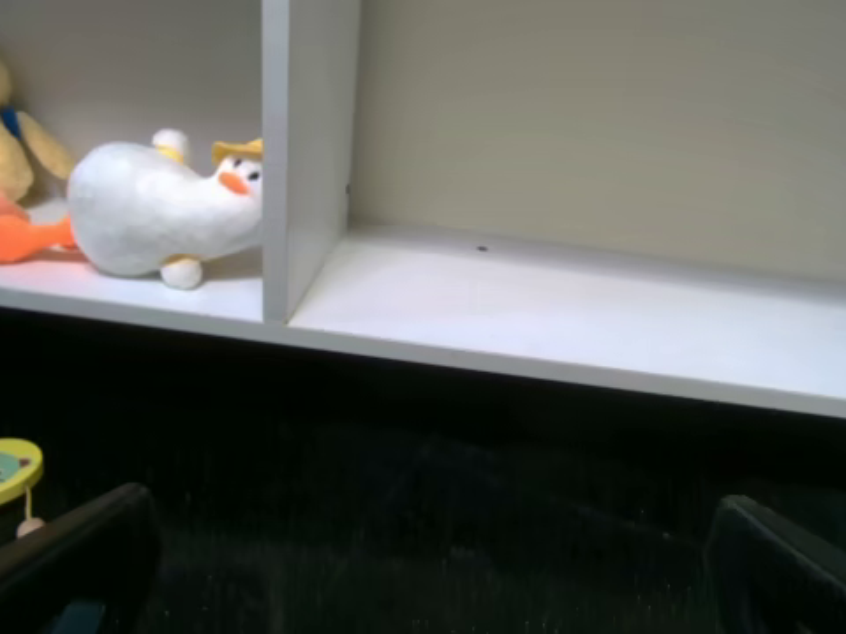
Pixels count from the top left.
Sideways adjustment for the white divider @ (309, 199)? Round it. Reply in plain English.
Measured sideways from the fingers, the position of the white divider @ (309, 199) is 0.09 m left.

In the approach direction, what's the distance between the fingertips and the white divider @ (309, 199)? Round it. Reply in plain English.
Along where the gripper points, the separation between its tips and the white divider @ (309, 199) is 0.24 m.

